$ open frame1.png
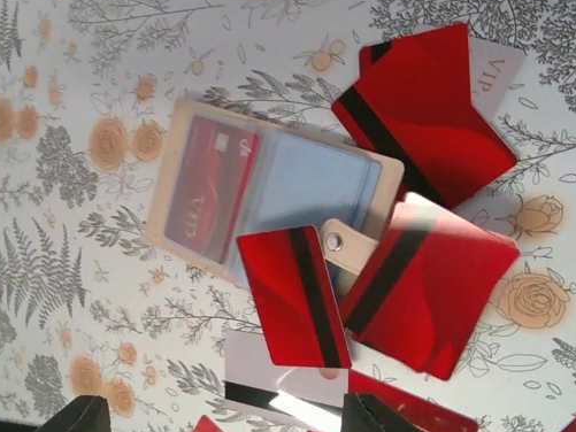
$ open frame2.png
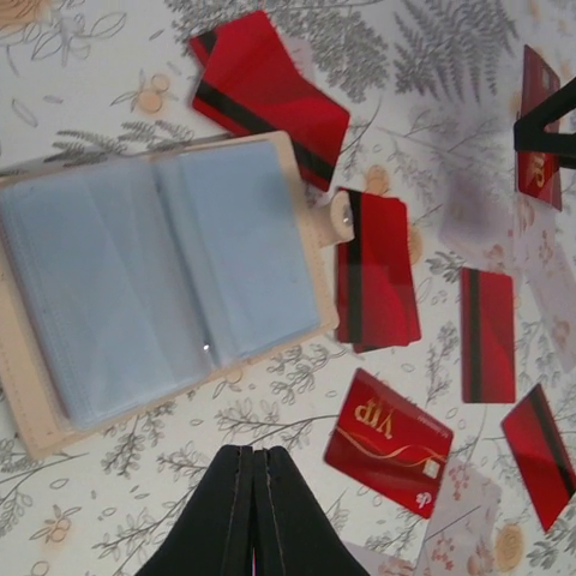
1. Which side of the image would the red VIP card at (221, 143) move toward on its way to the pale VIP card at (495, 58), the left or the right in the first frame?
Right
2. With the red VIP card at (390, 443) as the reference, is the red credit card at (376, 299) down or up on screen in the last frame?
Up
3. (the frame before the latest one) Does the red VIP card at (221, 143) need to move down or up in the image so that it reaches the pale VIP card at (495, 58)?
Up
